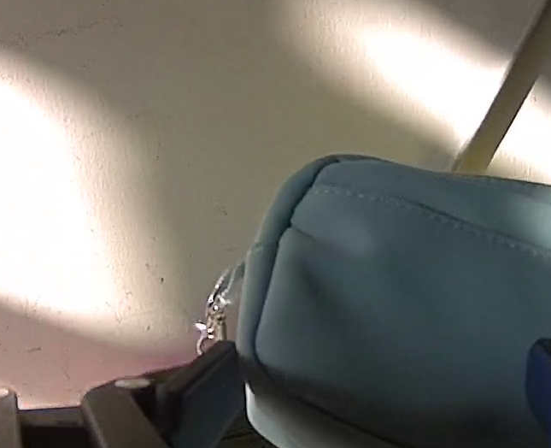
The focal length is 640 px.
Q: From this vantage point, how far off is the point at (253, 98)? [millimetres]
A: 278 mm
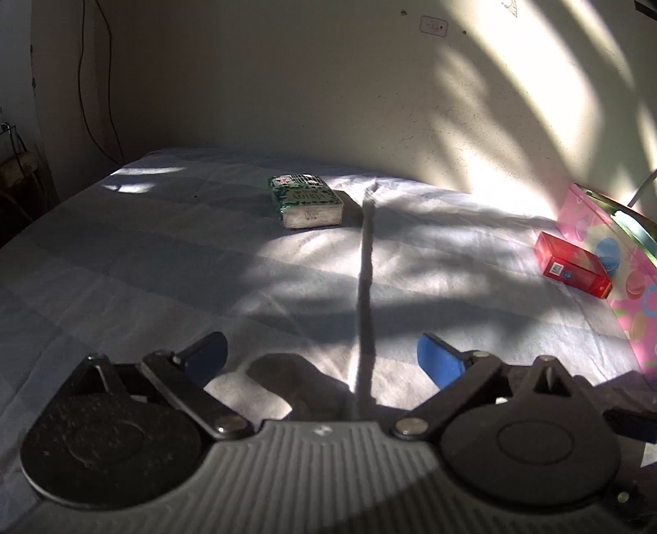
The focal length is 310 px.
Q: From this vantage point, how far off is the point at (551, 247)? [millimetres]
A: 245 mm
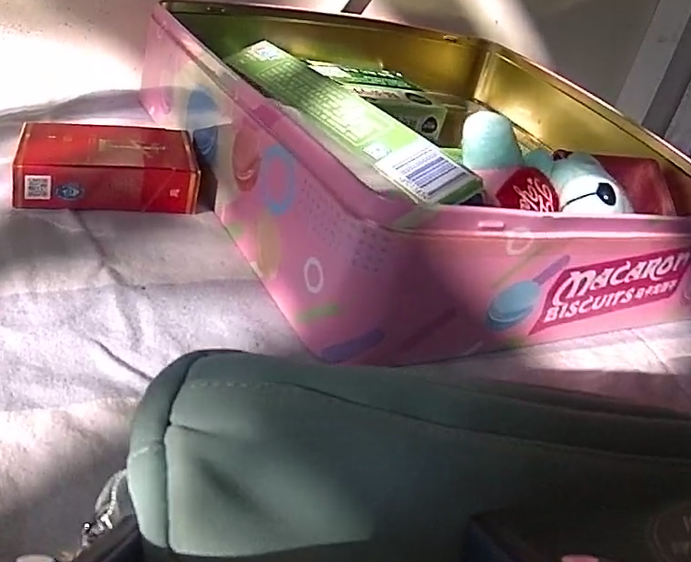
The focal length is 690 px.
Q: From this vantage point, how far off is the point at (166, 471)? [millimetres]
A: 145 mm
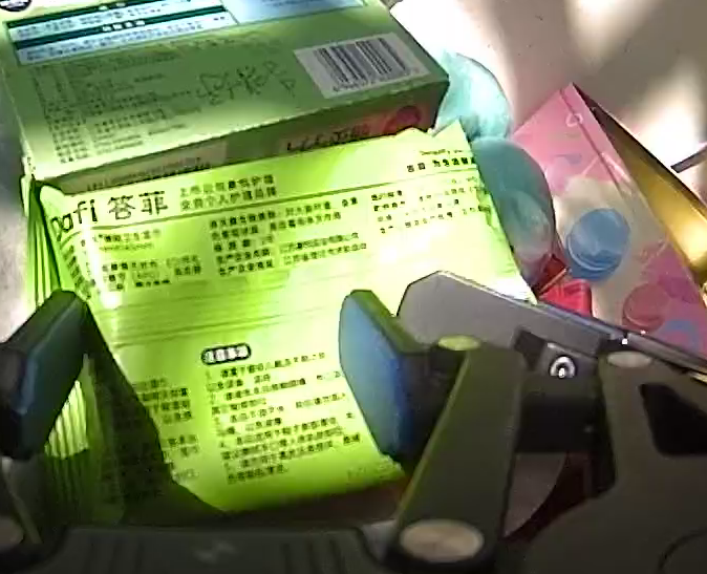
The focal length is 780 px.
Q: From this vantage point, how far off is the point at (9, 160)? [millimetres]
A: 211 mm
